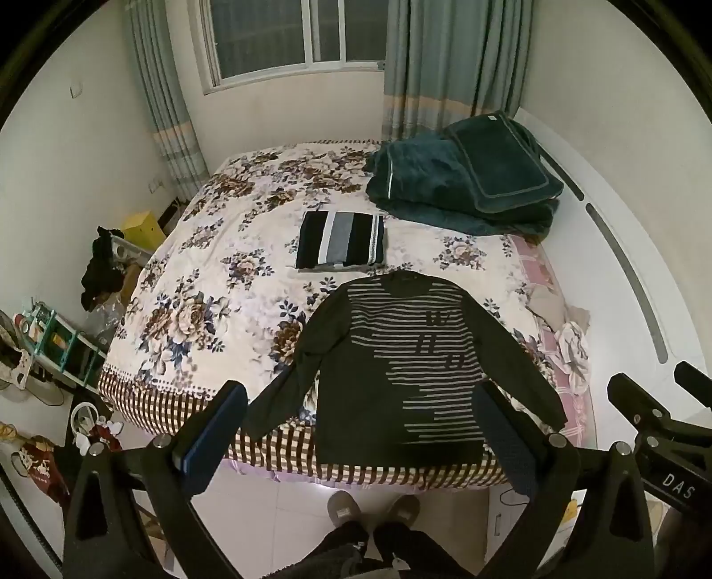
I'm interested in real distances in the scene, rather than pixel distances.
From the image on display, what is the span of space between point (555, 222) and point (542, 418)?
90.9 centimetres

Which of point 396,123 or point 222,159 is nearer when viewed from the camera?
point 396,123

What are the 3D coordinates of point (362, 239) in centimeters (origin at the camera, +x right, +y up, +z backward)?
(1.2, 21.4, -94.3)

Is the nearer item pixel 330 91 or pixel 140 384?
pixel 140 384

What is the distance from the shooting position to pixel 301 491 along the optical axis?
1.11 meters

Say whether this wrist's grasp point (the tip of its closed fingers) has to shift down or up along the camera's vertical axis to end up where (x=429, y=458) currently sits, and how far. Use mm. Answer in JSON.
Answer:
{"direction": "down", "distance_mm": 389}

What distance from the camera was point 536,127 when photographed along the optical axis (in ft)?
3.62

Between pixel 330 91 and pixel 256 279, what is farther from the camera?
pixel 330 91

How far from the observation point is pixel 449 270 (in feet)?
3.29

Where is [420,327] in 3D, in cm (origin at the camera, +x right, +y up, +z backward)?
(19.7, -8.5, -85.4)

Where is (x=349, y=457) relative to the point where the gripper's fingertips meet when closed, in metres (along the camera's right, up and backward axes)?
(-0.024, -0.379, -0.507)

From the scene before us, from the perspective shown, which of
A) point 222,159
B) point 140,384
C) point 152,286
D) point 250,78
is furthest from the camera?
point 222,159

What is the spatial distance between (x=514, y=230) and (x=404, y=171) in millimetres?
567

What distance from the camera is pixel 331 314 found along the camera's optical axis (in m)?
0.87

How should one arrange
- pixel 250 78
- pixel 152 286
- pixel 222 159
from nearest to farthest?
pixel 152 286 < pixel 250 78 < pixel 222 159

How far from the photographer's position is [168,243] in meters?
1.12

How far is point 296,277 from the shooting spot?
0.97 m

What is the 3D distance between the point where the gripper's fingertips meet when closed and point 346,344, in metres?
0.70

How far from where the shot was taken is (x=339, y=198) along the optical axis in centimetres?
123.2

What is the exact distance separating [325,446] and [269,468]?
0.618ft

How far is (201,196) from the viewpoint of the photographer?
4.402 ft

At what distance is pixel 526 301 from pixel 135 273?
7.441 feet

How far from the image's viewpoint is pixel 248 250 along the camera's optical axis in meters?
1.06

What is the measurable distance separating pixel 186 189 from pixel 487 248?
8.120 ft

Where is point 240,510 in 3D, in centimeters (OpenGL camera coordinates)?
(-62.3, -110.5, -101.7)

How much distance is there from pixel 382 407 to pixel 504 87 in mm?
1968

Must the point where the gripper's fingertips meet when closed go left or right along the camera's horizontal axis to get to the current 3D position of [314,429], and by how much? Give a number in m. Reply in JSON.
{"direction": "left", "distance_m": 0.120}
